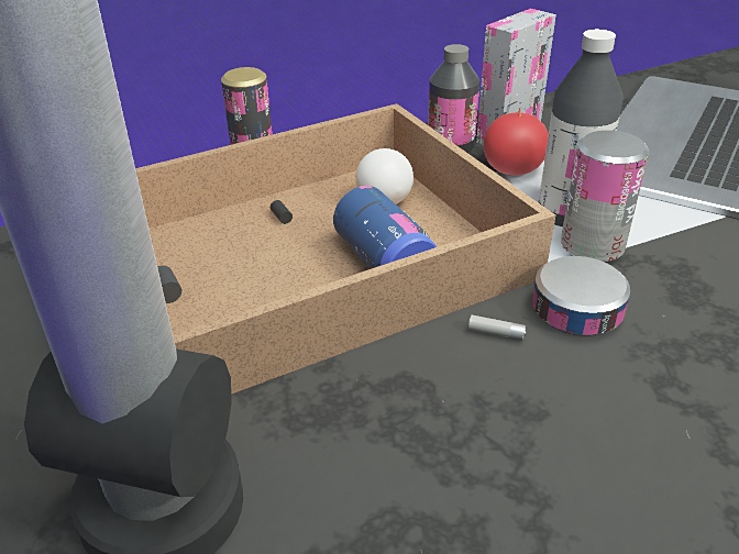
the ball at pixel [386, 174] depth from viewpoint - 0.810 m
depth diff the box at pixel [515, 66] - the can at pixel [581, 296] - 0.238 m
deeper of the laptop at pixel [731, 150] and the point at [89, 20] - the laptop at pixel [731, 150]
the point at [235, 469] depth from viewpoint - 0.518 m
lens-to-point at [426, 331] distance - 0.684 m
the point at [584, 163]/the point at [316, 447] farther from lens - the point at [584, 163]
